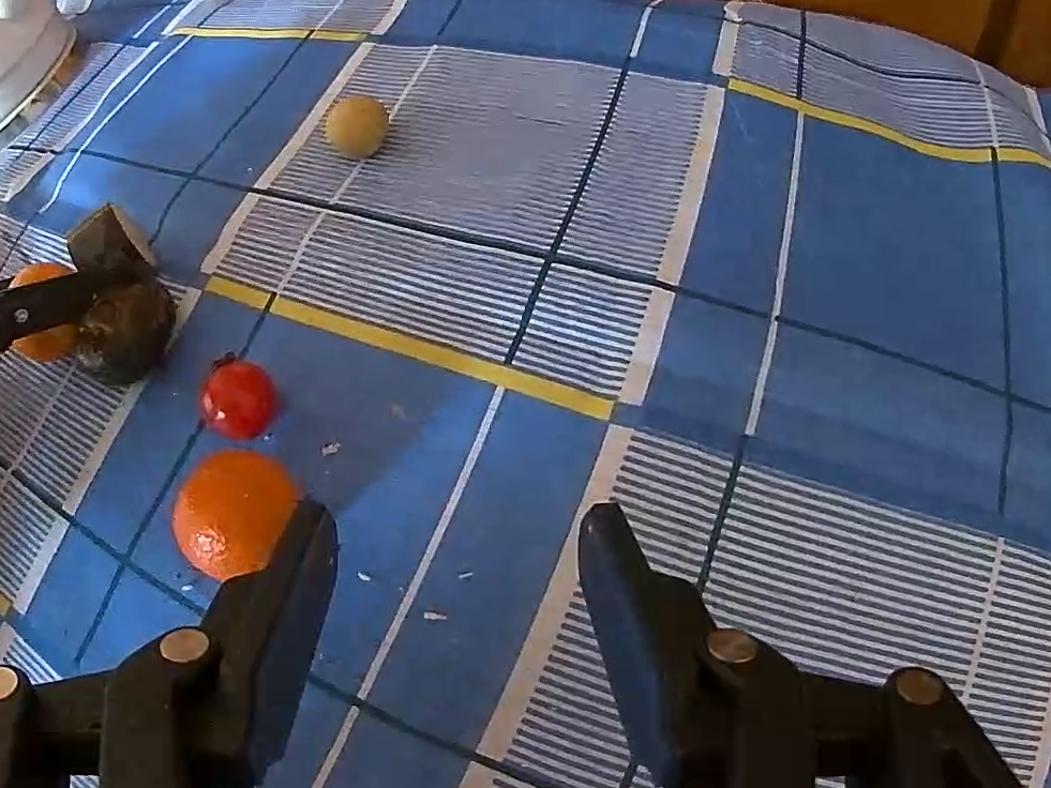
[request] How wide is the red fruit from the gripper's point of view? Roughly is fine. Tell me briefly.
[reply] Side to side, the width of the red fruit is about 3 cm.
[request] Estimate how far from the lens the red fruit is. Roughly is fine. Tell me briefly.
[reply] The camera sees the red fruit at a depth of 20 cm.
